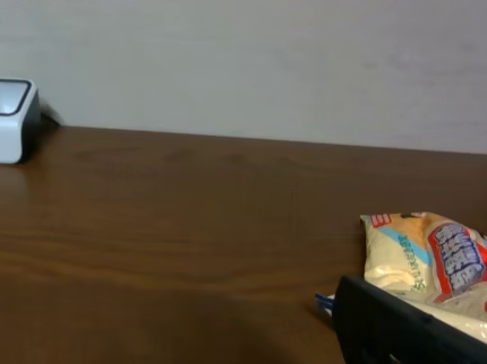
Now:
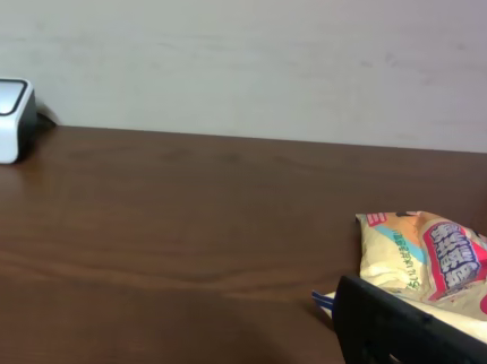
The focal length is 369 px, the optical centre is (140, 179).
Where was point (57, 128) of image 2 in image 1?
[60, 128]
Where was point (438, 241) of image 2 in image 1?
[443, 242]
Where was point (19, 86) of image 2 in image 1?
[23, 86]
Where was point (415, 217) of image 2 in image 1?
[419, 219]
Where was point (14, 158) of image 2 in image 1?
[18, 159]
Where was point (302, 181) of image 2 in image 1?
[306, 182]
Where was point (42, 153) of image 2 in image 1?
[46, 153]
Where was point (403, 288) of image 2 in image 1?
[408, 290]
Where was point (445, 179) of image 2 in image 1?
[450, 180]
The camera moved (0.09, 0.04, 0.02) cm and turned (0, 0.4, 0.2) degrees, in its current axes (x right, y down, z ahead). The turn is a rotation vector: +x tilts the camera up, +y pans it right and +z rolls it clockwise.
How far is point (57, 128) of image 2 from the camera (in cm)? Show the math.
Match in image 1: (60, 128)
Lens distortion: small
With the camera's turn undone = (60, 128) rotated by (0, -0.4, -0.2) degrees = (57, 128)
Shift in x = 57 - 57 = 0 px, too small to triangulate
Estimated depth ≈ 58.8 cm
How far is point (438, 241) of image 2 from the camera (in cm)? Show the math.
Match in image 1: (443, 242)
Lens distortion: small
With the camera's turn undone = (443, 242) rotated by (0, -0.4, -0.2) degrees = (439, 241)
Shift in x = 439 - 438 = 1 px, too small to triangulate
Estimated depth ≈ 31.4 cm
